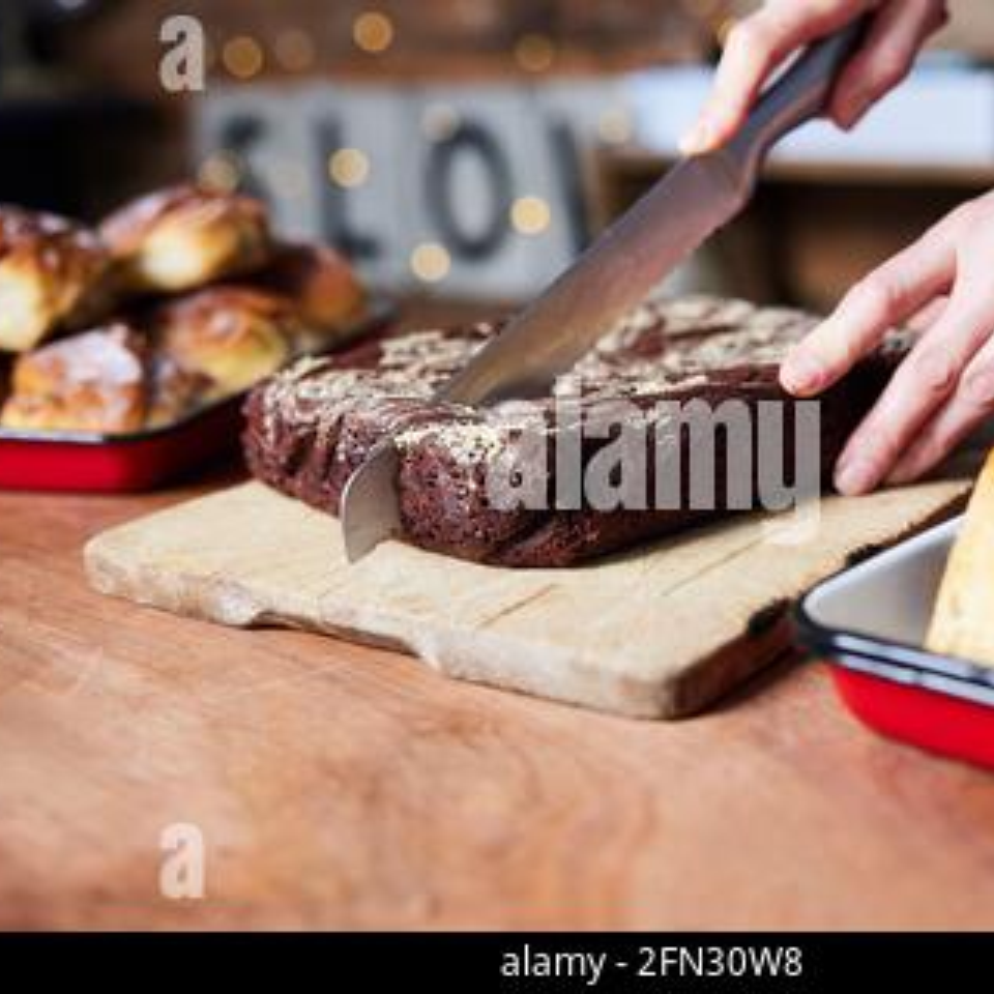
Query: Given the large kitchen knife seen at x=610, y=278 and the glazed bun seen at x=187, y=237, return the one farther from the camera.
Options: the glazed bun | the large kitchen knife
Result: the glazed bun
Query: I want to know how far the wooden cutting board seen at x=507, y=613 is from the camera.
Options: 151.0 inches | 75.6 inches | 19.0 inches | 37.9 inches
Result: 37.9 inches
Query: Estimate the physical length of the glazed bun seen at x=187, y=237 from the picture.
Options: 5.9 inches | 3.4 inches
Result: 3.4 inches
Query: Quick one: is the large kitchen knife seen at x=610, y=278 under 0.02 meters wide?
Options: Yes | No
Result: No
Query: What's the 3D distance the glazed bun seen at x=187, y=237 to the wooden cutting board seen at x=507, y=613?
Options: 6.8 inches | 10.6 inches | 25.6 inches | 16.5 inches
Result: 16.5 inches
